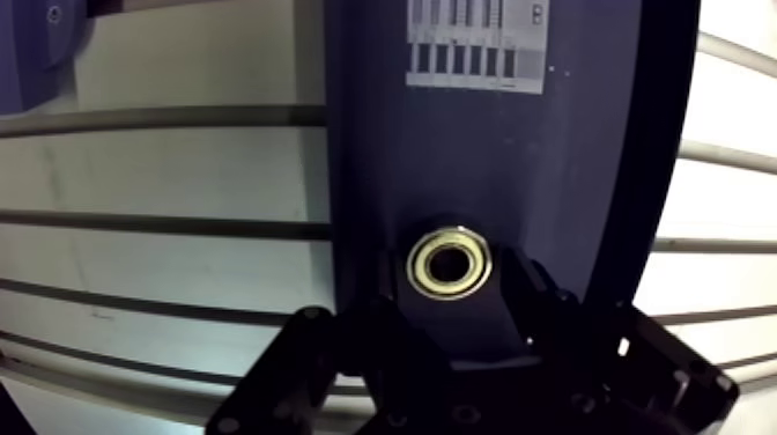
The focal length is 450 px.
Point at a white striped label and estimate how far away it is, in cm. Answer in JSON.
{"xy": [474, 48], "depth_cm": 14.3}
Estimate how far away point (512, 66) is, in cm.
14.5
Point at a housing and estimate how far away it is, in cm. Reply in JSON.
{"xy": [30, 53], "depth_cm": 13.0}
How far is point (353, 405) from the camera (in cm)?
24.1
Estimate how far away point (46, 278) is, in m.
0.20
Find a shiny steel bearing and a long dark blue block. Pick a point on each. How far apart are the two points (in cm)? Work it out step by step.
Shiny steel bearing: pixel (424, 265), depth ≈ 17.3 cm
Long dark blue block: pixel (497, 150), depth ≈ 16.1 cm
Difference across the image ≈ 5.1 cm
Depth difference = 17.3 − 16.1 = 1.2 cm
Straight-line distance = √(difference across the image² + depth difference²) = √(5.1² + 1.2²) = 5.2 cm
